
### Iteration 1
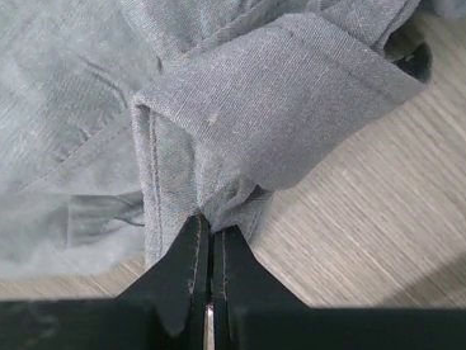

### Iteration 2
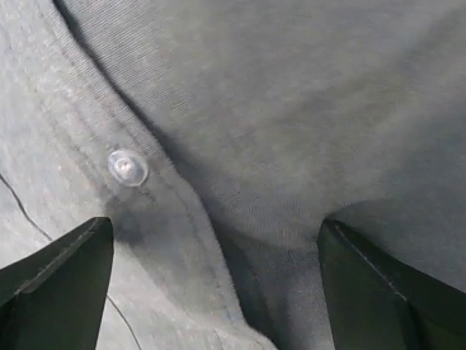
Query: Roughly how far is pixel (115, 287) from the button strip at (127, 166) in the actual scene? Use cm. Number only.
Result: 4.8
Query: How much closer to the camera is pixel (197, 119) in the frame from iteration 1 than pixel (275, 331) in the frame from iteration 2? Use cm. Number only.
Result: 2.8
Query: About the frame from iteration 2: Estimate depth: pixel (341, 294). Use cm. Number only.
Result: 12.5
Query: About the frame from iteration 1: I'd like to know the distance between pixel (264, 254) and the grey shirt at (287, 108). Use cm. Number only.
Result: 12.4
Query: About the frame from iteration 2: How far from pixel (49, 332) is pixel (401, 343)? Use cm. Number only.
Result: 6.5
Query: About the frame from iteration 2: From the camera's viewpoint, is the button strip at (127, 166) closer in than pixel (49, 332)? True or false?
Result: False.
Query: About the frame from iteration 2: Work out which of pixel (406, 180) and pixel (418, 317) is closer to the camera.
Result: pixel (418, 317)
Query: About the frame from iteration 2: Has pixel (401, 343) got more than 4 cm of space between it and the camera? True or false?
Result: True.
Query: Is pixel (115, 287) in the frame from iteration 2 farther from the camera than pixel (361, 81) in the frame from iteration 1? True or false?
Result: True.
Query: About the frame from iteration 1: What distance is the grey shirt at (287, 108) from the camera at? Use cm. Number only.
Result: 13.2
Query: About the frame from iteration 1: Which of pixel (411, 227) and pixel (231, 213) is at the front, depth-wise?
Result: pixel (231, 213)
